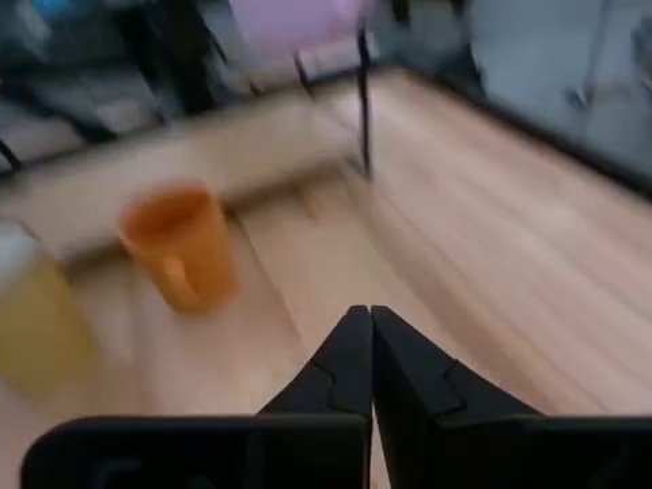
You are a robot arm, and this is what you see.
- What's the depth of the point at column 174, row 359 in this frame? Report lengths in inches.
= 15.2
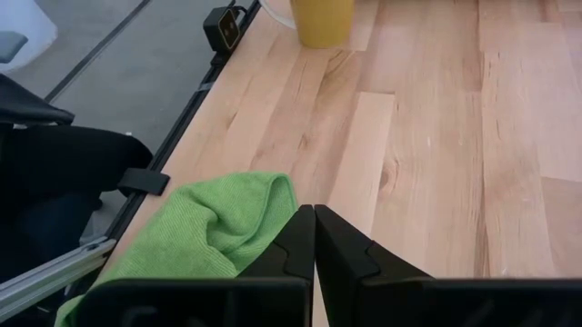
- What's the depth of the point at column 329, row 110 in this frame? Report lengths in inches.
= 14.0
